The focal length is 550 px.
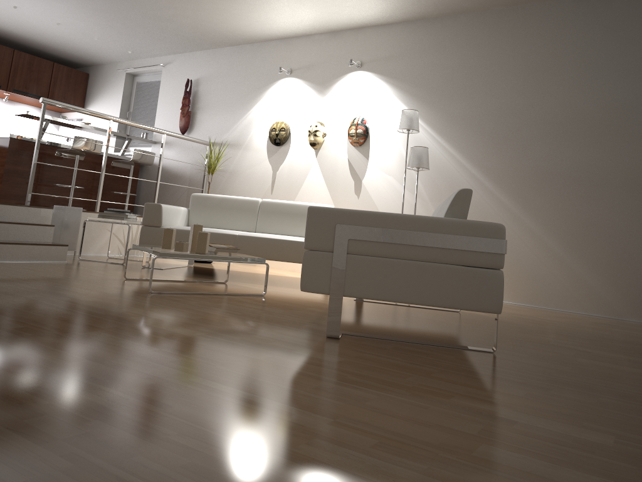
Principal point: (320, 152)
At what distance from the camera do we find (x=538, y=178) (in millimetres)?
4932

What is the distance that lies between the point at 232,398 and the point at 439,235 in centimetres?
127

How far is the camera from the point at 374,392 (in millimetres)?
1651

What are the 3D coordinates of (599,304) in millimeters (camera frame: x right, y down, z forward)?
(2281, 1238, 4505)

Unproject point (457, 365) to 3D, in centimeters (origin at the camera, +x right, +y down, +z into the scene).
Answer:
(53, 83, 213)

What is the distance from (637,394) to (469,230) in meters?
0.84

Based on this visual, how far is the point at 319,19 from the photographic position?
242 inches

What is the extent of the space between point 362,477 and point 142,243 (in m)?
4.13

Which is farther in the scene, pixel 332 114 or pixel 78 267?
pixel 332 114

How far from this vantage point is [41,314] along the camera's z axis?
7.75 ft

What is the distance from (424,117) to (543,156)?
1.24 m

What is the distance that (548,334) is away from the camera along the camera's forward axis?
319 centimetres

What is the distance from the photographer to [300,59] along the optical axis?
6.66m

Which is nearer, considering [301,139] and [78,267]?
[78,267]

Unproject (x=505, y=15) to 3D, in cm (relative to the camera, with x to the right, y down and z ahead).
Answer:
(180, -134, 536)

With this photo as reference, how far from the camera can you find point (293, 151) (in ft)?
21.3

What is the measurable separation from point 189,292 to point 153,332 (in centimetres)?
128

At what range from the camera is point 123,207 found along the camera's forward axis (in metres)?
7.59

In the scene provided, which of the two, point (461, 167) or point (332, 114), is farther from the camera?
point (332, 114)

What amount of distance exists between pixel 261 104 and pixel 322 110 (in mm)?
941

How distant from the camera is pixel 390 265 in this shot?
8.04 ft

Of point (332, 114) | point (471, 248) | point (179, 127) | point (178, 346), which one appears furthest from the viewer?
point (179, 127)

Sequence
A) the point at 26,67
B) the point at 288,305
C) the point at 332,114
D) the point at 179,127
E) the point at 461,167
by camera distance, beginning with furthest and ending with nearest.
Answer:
the point at 26,67 > the point at 179,127 > the point at 332,114 > the point at 461,167 > the point at 288,305
